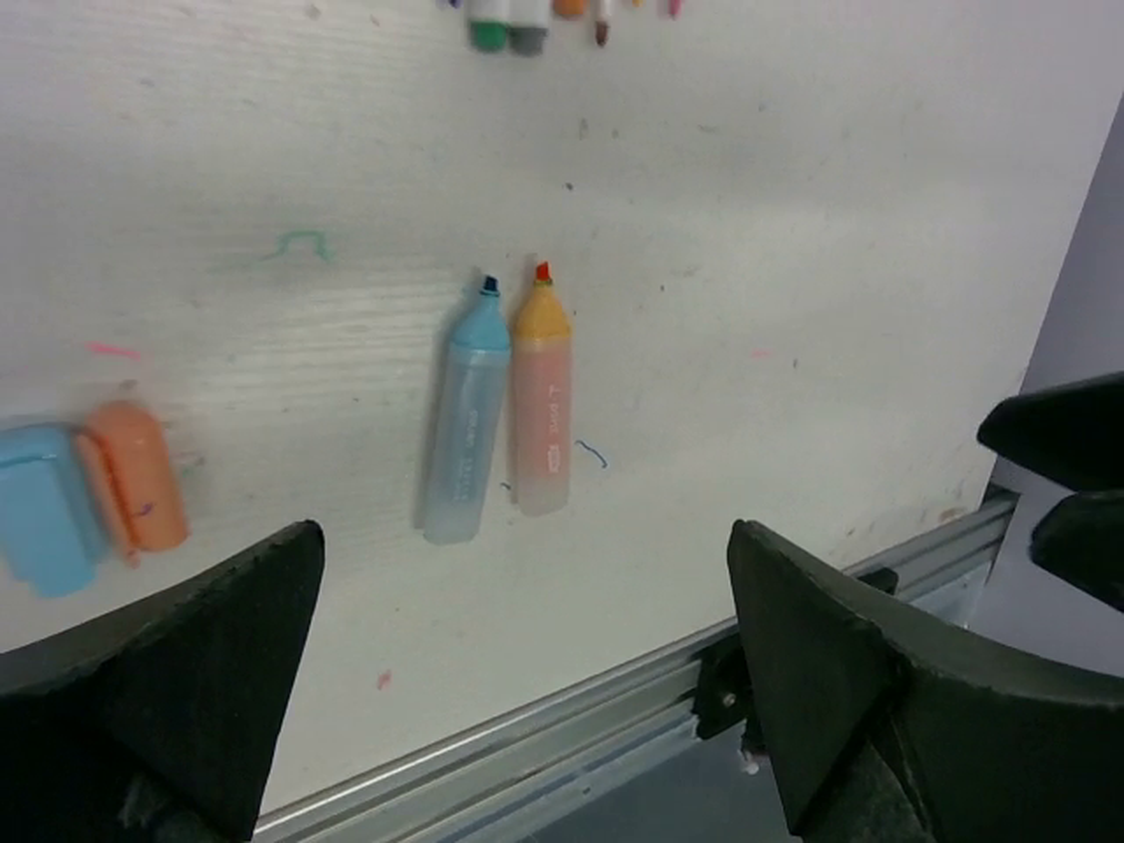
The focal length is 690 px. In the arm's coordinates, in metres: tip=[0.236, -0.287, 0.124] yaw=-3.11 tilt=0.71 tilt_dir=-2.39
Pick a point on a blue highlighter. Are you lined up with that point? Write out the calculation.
Blue highlighter: pixel (53, 536)
Going straight down, the gripper lands at: (365, 387)
Gap right in the image: about -0.094 m
Gap up in the image: about -0.019 m
Image right, in the arm's axes = (cos(yaw), sin(yaw)) = (cos(-3.11), sin(-3.11)) = (-1.000, -0.032)
Image up, in the arm's axes = (-sin(yaw), cos(yaw)) = (0.032, -1.000)
Move = gap right * image right + gap up * image up = -0.094 * (-1.000, -0.032) + (-0.019) * (0.032, -1.000) = (0.093, 0.022) m
New position = tip + move = (0.236, -0.287) + (0.093, 0.022) = (0.329, -0.265) m
Length of the move = sqrt(0.093^2 + 0.022^2) = 0.096 m
Lined up (within 0.02 m)? 0.096 >= 0.02, so no
